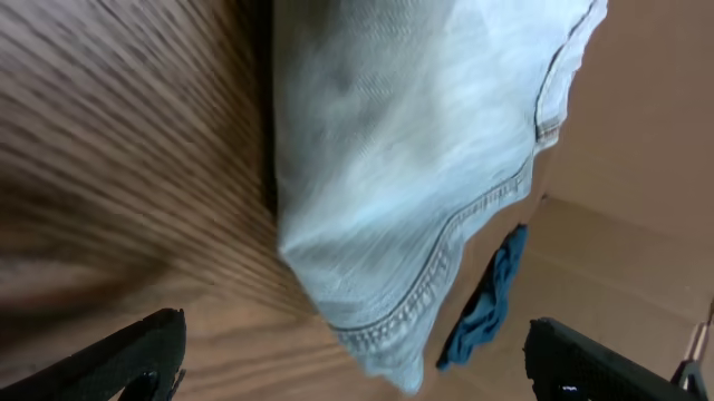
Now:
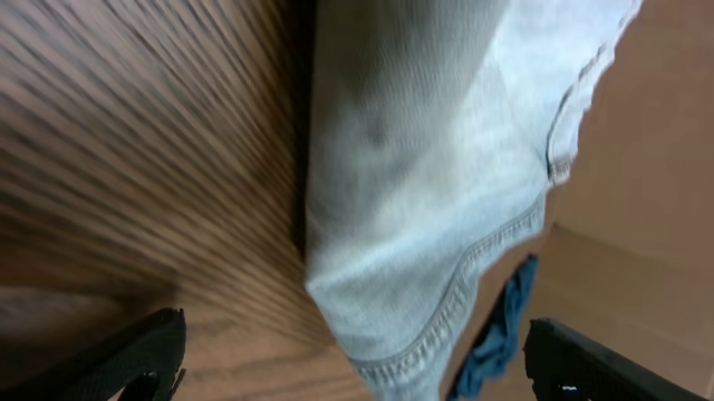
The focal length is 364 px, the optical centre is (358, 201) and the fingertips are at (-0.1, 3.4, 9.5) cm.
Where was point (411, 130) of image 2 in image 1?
[381, 74]
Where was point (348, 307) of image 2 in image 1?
[326, 273]
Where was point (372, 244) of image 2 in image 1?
[347, 205]
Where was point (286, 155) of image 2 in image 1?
[250, 110]
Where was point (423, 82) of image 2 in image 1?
[390, 18]
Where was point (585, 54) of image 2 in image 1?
[575, 9]
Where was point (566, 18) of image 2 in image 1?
out of view
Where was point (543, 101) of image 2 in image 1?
[531, 60]
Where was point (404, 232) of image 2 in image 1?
[381, 193]
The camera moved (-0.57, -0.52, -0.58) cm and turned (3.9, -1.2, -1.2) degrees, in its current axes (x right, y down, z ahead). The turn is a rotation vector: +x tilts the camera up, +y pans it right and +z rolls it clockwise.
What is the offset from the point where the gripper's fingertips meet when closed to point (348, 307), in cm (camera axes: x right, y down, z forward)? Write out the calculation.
Same point in image 1: (326, 273)
Lens distortion: small
With the camera's turn undone = (326, 273) rotated by (-3.9, 1.2, 1.2) degrees = (331, 298)
Shift in x = 331 - 348 = -17 px
Pixels from centre = 331 - 358 = -27 px
Depth = (focal length * move right - pixels from centre * move ahead) / shift = (364 * (-0.57) - (-27) * (-0.58)) / (-17) = (-207.48 - 15.66) / (-17) = -223.14 / (-17) = 13.1 cm
Right of the camera = (x - centre x) * depth / focal length = (348 - 358) * 13.1 / 364 = -0.4 cm
Down from the camera = (y - centre y) * depth / focal length = (307 - 201) * 13.1 / 364 = 3.8 cm
Offset = (right, down, depth) - fingertips = (-0.4, 3.8, 13.1) - (-0.1, 3.4, 9.5) = (-0.3, 0.4, 3.6) cm
Between the fingers? no
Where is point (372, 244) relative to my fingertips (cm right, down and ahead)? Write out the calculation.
Same point in image 1: (347, 205)
Lens distortion: small
With the camera's turn undone = (347, 205) rotated by (-3.9, 1.2, 1.2) degrees = (354, 230)
Shift in x = 354 - 372 = -18 px
Pixels from centre = 354 - 358 = -4 px
Depth = (focal length * move right - pixels from centre * move ahead) / shift = (364 * (-0.57) - (-4) * (-0.58)) / (-18) = (-207.48 - 2.32) / (-18) = -209.8 / (-18) = 11.7 cm
Right of the camera = (x - centre x) * depth / focal length = (372 - 358) * 11.7 / 364 = 0.4 cm
Down from the camera = (y - centre y) * depth / focal length = (244 - 201) * 11.7 / 364 = 1.4 cm
Offset = (right, down, depth) - fingertips = (0.4, 1.4, 11.7) - (-0.1, 3.4, 9.5) = (0.5, -2.0, 2.2) cm
Between the fingers? no
